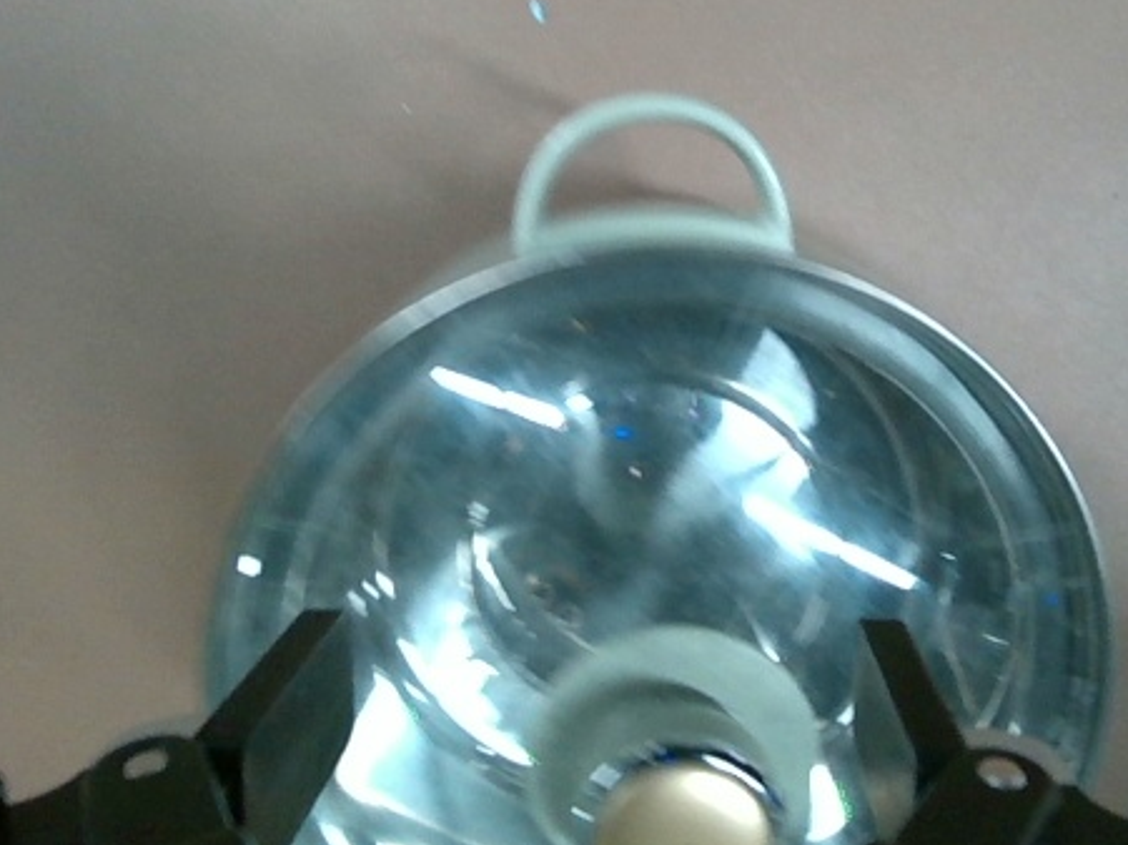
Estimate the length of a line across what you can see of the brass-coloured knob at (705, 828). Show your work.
Physical size ≈ 3.7 cm
Endpoints: (595, 828), (773, 828)
Apparent size = 773 - 595 = 178 px
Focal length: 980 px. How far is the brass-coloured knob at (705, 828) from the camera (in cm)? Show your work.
Distance = focal length * physical size / apparent size = 980 * 3.7 / 178 = 20.4 cm
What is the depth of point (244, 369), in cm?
37.3
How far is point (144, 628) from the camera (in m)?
0.39
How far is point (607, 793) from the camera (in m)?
0.20
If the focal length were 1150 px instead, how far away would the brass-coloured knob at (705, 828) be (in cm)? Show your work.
Distance = focal length * physical size / apparent size = 1150 * 3.7 / 178 = 23.9 cm
